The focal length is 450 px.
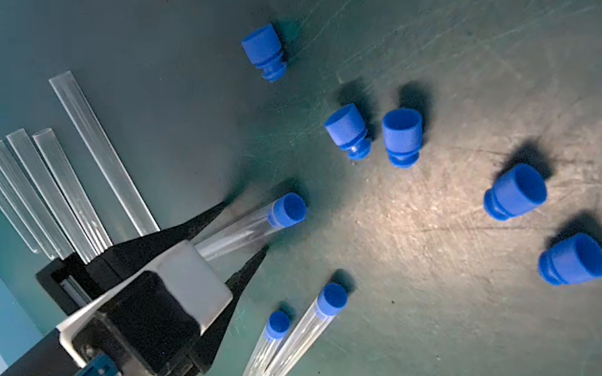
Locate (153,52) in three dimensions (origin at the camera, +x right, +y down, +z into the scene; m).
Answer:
(-0.083, -0.071, 0.260)

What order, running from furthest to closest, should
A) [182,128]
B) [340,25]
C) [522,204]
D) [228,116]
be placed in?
[182,128] > [228,116] > [340,25] > [522,204]

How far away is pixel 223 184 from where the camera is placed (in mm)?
282

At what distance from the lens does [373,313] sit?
25.8 centimetres

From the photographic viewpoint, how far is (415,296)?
23.2cm

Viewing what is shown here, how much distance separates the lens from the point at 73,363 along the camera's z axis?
8.10 inches

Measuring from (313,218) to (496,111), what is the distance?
0.376 ft

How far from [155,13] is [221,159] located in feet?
0.265

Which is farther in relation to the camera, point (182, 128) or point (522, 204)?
point (182, 128)

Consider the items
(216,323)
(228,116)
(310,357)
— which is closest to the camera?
(216,323)

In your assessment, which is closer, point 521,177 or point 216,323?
point 521,177

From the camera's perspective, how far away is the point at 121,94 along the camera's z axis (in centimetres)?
29.8

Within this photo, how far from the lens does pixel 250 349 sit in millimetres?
370

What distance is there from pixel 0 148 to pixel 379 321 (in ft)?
1.385

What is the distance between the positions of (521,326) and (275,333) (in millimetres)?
163

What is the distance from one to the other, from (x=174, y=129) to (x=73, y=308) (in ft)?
0.370

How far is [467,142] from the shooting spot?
0.176 metres

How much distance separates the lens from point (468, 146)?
0.177 meters

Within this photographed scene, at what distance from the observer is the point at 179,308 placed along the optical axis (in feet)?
0.639

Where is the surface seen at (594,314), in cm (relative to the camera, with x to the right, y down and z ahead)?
(11.9, 4.8, 18.0)

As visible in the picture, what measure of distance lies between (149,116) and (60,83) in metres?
0.086

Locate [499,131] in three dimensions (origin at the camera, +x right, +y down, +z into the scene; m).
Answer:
(0.074, -0.019, 0.167)
